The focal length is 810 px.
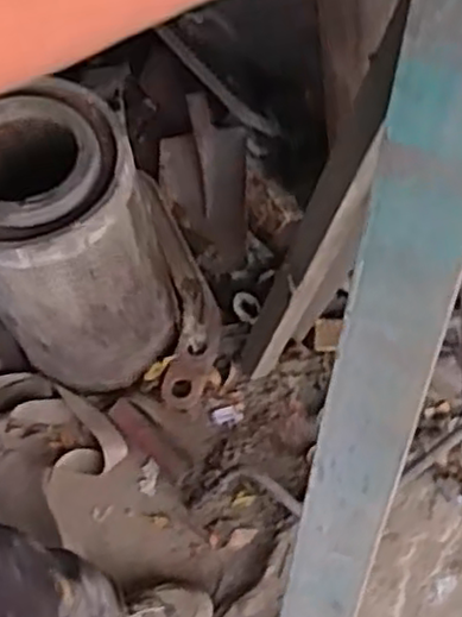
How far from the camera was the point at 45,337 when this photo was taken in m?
1.337

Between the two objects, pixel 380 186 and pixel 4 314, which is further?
pixel 4 314

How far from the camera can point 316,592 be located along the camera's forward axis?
102.2 centimetres

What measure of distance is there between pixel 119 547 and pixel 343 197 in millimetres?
768

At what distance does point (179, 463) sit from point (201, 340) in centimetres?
22.8

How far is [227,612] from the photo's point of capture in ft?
4.345

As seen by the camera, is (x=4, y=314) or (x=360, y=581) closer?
(x=360, y=581)

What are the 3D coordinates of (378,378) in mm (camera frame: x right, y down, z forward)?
(149, 71, 804)

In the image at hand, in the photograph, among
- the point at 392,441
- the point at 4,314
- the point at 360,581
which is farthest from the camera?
the point at 4,314

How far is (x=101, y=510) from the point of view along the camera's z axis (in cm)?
143.2

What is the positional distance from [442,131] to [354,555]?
21.14 inches

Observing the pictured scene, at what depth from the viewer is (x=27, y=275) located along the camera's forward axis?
1151mm

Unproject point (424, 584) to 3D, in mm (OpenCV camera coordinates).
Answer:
(321, 459, 1287)

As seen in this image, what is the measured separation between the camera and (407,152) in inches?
26.79

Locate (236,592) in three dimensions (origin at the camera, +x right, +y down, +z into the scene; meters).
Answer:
(0.010, 0.479, 1.339)

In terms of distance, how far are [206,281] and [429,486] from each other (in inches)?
22.70

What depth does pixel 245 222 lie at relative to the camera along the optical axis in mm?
1608

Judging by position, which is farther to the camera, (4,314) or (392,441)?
(4,314)

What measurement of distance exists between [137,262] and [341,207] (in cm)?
37.3

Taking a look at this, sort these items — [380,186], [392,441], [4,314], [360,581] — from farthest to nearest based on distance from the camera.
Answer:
[4,314], [360,581], [392,441], [380,186]

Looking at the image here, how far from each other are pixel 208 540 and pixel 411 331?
75.3cm

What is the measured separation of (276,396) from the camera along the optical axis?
1.462m

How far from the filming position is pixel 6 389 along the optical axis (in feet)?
5.020
